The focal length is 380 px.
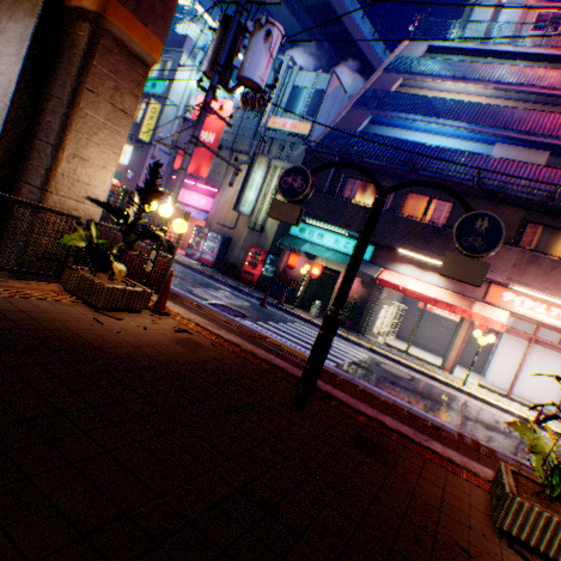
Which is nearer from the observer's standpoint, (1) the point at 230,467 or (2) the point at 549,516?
(1) the point at 230,467

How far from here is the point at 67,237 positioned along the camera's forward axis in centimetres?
625

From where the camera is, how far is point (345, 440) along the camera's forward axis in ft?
15.4

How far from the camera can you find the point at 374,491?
12.3 feet

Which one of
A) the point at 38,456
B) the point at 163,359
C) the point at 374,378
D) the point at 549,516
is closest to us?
the point at 38,456

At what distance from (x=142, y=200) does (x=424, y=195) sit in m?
13.8

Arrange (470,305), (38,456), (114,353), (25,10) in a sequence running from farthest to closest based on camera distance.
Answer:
(470,305) > (25,10) > (114,353) > (38,456)

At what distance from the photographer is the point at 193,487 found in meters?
2.84

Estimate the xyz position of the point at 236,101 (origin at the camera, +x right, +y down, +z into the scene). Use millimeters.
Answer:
(-2707, -10913, 23703)

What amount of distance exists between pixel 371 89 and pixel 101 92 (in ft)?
56.2

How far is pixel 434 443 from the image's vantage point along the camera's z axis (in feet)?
18.6

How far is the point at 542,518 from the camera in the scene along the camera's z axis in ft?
11.9

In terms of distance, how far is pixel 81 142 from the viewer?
23.5 feet

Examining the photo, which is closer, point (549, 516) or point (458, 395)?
point (549, 516)

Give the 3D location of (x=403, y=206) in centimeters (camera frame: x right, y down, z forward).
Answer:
(568, -341, 1770)

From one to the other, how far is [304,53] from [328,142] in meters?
28.8

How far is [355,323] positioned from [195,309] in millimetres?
10075

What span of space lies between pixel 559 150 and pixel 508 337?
8334 mm

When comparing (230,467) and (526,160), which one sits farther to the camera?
(526,160)

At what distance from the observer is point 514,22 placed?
21.0 m

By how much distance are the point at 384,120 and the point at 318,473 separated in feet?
64.0

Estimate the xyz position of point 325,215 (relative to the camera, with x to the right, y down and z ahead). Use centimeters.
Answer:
(206, -292, 1745)

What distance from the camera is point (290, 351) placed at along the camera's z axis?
913 centimetres
